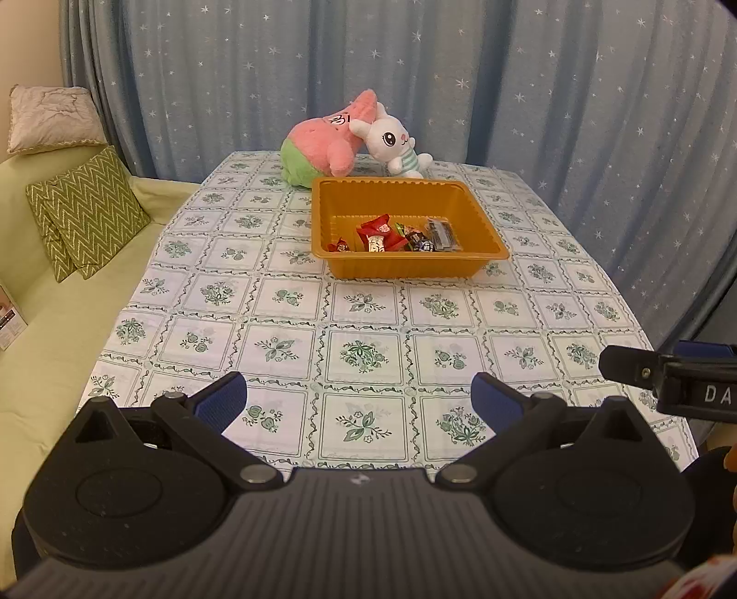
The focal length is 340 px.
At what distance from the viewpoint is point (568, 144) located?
32.23 inches

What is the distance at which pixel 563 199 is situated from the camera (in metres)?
0.918

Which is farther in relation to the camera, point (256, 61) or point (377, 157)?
point (256, 61)

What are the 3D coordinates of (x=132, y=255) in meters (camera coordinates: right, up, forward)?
(-0.794, 0.126, 1.015)

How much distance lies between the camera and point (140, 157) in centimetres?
116.0

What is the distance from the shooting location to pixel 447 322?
1.429 feet

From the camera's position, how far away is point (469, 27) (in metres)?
0.612

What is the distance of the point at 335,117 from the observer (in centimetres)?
65.2

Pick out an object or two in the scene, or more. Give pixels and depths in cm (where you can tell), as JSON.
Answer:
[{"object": "clear packet", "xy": [442, 232]}, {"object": "pink plush", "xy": [322, 144], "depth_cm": 60.7}, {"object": "floral checked cloth", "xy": [359, 317], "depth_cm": 43.5}, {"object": "orange plastic tray", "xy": [478, 209], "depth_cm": 52.9}, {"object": "white bunny plush", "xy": [392, 141], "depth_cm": 64.1}]

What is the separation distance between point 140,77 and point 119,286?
2.669 ft

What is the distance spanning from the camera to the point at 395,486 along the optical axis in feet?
0.187

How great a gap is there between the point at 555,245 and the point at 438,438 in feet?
1.570

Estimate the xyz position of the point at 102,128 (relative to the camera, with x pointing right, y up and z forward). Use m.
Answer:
(-1.022, 0.650, 0.966)

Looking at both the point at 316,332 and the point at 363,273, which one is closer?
the point at 316,332

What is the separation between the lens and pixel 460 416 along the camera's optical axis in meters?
0.336

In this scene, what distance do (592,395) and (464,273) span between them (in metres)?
0.257

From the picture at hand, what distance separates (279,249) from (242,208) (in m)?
0.156
